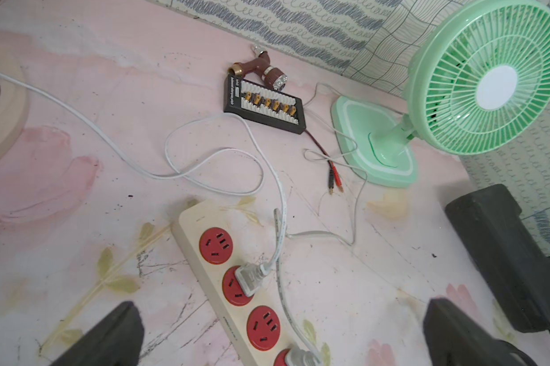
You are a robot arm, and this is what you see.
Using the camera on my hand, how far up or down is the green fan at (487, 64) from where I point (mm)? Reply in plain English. You need 1 millimeter up.
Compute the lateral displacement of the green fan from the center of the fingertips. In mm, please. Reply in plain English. From here, 270 millimeters right.
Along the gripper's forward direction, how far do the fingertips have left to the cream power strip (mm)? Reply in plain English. 132 millimeters in the pointing direction.
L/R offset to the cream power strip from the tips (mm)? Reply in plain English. Approximately 31 millimeters left.
